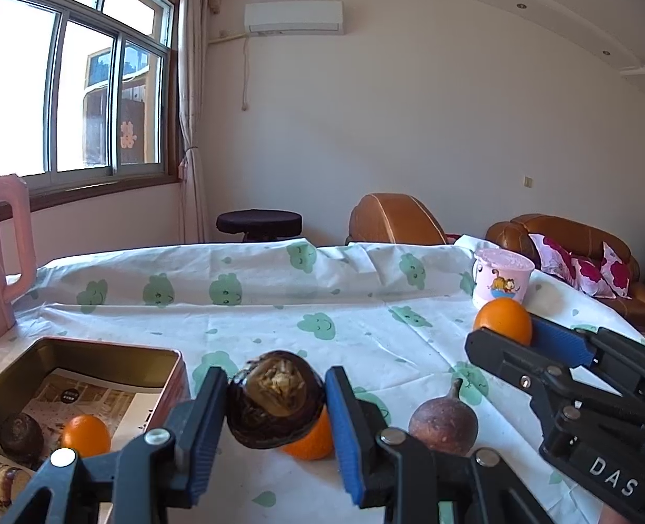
**Question:** Estimate depth: pixel (319,232). Report lengths in centimeters.
**Answer:** Looks like 263 centimetres.

**Question:** Estimate depth: pixel (279,64). Report lengths in centimeters.
**Answer:** Looks like 227 centimetres.

**Question:** Estimate depth: pixel (325,158). Report lengths in centimeters.
**Answer:** Looks like 247 centimetres.

